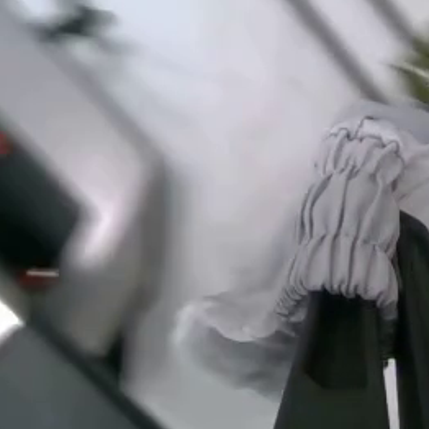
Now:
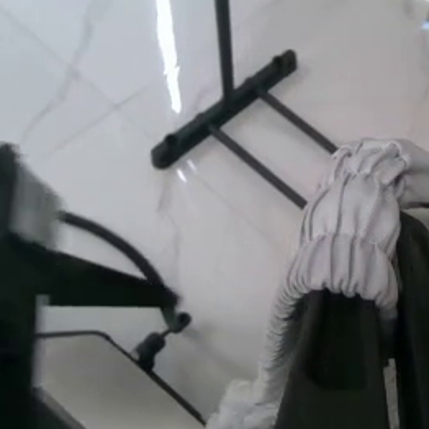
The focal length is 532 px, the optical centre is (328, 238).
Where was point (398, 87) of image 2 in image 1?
out of view
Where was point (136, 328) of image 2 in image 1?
[37, 21]
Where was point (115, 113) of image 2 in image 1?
out of view
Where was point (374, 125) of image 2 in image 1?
out of view
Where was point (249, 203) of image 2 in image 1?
out of view
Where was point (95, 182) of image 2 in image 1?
out of view
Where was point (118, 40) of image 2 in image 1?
out of view
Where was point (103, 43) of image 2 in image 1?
out of view
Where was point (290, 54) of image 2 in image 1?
out of view
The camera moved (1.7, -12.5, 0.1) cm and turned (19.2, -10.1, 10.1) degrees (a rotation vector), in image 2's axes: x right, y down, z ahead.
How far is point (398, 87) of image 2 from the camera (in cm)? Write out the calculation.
Match in image 1: out of view, so can't triangulate
Depth by eye: about 123.9 cm
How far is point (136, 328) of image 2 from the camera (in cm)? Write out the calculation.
Match in image 1: (37, 21)
Lens distortion: small
Corrected for the turn = (37, 21) rotated by (-19.2, 10.1, -10.1) degrees = (148, 257)
Disparity in y = 257 - 328 = -71 px
Pixels from centre = 257 - 238 = 19 px
Depth = (focal length * move down - pixels from centre * move ahead) / disparity = (532 * (-12.5) - 19 * 0.1) / (-71) = (-6650 - 1.9) / (-71) = -6651.9 / (-71) = 93.7 cm
